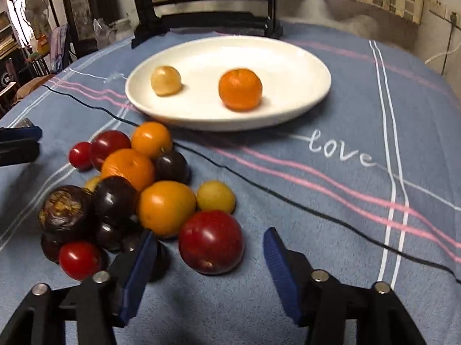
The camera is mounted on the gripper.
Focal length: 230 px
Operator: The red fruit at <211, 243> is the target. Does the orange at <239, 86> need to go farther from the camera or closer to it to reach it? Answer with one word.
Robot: closer
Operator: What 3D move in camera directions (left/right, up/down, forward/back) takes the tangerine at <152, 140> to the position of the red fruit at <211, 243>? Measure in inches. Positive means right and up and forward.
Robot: [+1.9, -2.5, -2.6]
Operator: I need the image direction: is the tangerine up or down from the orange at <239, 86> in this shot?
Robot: down
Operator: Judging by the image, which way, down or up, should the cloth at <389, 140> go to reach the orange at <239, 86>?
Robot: up
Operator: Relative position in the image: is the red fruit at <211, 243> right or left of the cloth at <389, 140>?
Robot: left
